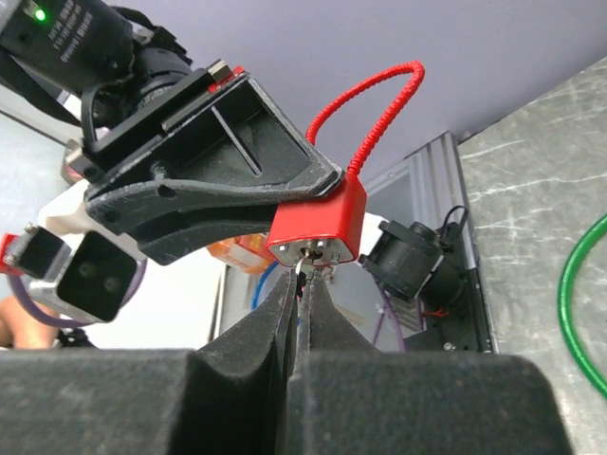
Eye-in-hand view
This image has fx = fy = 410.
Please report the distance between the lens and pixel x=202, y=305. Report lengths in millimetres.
around 3023 millimetres
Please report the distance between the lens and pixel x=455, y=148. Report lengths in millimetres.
around 687 millimetres
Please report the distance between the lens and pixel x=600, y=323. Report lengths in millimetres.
around 397 millimetres
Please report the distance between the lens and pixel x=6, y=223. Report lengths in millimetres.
around 2571 millimetres
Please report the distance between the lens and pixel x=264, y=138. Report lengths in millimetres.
around 183 millimetres
